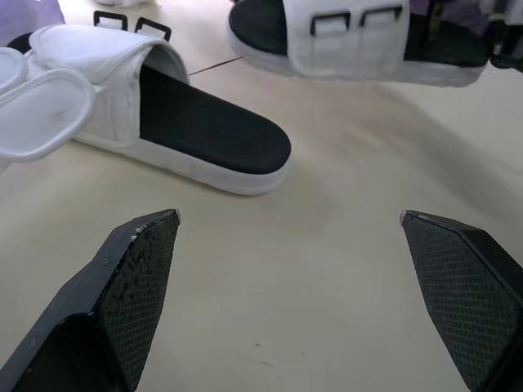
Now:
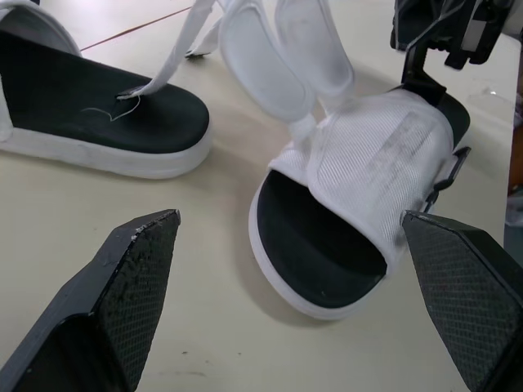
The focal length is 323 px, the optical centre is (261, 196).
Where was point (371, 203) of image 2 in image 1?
hidden
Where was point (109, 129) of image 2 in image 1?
[212, 148]
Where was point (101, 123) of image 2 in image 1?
[206, 143]
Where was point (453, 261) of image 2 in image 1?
on the gripper
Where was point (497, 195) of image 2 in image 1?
out of view
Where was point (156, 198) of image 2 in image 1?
[240, 211]
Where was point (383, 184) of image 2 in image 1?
hidden
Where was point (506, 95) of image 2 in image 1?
out of view
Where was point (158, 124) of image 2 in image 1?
[250, 148]
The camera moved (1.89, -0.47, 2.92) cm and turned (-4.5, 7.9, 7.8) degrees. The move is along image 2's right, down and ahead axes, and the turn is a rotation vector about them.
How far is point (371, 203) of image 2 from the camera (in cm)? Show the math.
Same point in image 1: hidden, so can't triangulate
Estimated depth ≈ 17.5 cm
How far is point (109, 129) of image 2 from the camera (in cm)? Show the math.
Same point in image 1: (212, 148)
Lens distortion: small
Without the rotation = (212, 148) rotated by (4.5, -7.9, -7.8) degrees = (156, 130)
Parallax in x = 156 - 109 = 47 px
Pixels from centre = 156 - 261 = -105 px
Depth = (focal length · move right - pixels from centre · move ahead) / parallax = (323 · 1.89 - (-105) · 2.92) / 47 = (610.47 - (-306.6)) / 47 = 917.07 / 47 = 19.5 cm
